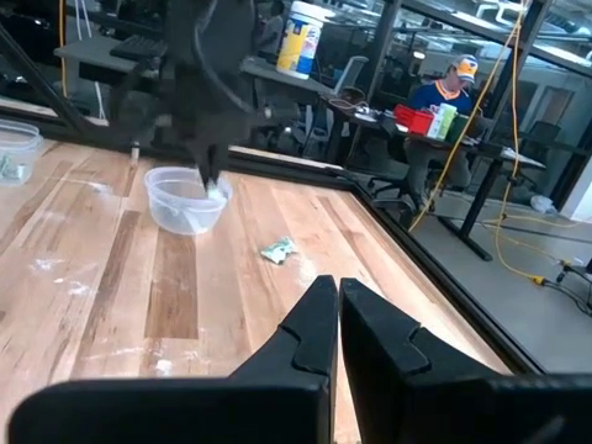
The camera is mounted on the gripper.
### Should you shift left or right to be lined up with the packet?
left

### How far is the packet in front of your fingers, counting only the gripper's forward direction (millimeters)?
353

